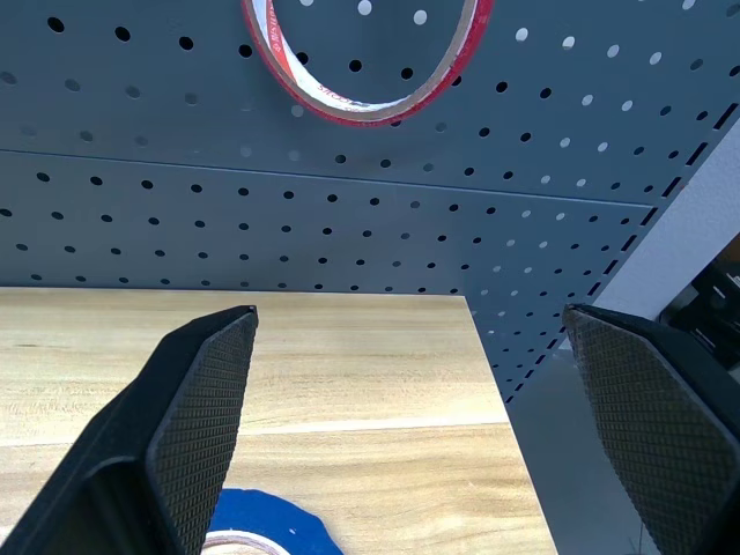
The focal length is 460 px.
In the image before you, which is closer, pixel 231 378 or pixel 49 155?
pixel 231 378

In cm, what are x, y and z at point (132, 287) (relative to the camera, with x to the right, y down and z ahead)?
(-14.5, 0.6, 28.2)

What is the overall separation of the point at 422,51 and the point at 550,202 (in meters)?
0.132

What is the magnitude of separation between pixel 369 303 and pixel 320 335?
0.045 metres

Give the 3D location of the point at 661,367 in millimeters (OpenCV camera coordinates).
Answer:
(47, 14, 71)

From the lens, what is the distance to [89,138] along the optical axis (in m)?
0.210

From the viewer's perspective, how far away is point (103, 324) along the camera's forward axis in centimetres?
26.2

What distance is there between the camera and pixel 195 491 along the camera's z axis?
0.069 metres

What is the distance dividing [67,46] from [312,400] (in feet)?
0.655

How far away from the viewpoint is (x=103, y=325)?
261 millimetres

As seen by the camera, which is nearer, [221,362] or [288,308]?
[221,362]

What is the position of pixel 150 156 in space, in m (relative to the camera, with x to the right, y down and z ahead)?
(-0.104, -0.059, 0.221)

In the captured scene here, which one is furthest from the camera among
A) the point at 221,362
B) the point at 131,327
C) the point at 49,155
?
the point at 131,327

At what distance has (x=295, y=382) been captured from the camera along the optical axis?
26.2cm

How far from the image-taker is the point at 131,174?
0.226 m

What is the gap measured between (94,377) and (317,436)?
12.2 cm

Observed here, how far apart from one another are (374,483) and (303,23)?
0.216 meters

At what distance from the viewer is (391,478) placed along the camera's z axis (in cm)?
23.3

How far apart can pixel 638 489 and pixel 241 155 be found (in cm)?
20.9

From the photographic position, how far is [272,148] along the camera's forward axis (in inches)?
8.90

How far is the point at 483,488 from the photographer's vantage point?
237 millimetres

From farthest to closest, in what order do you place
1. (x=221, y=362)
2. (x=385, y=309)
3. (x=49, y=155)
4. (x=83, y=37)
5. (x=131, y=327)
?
(x=385, y=309), (x=131, y=327), (x=49, y=155), (x=83, y=37), (x=221, y=362)
